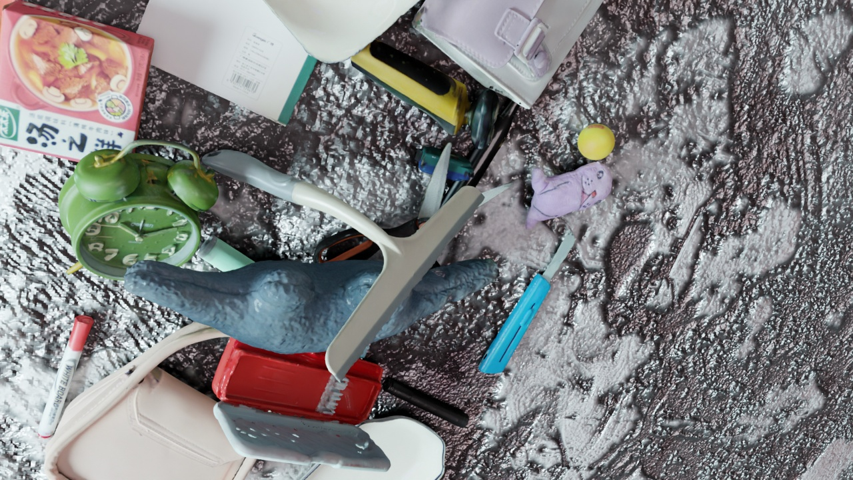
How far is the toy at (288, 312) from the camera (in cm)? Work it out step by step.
Edge pixels: (125, 277), (496, 277)
Actual span across the line of sight ≈ 36.0 cm
Span in the image = 496 − 125 = 371 px
Focal length ≈ 610 px
Depth = focal length × actual span ÷ span in the image = 610 × 36.0 ÷ 371 = 59.2 cm
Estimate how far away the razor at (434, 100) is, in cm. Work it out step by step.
Edge pixels: (351, 57), (493, 127)
Actual span across the line of sight ≈ 15.4 cm
Span in the image = √((493 − 351)² + (127 − 57)²) = 158 px
Depth = focal length × actual span ÷ span in the image = 610 × 15.4 ÷ 158 = 59.5 cm
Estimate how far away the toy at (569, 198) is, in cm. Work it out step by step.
Edge pixels: (532, 198), (611, 189)
Actual span across the line of sight ≈ 9.1 cm
Span in the image = √((611 − 532)² + (198 − 189)²) = 80 px
Depth = focal length × actual span ÷ span in the image = 610 × 9.1 ÷ 80 = 69.4 cm
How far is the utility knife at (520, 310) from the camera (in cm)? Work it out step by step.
Edge pixels: (570, 230), (487, 374)
Actual span across the line of sight ≈ 20.6 cm
Span in the image = √((570 − 487)² + (374 − 230)²) = 166 px
Depth = focal length × actual span ÷ span in the image = 610 × 20.6 ÷ 166 = 75.7 cm
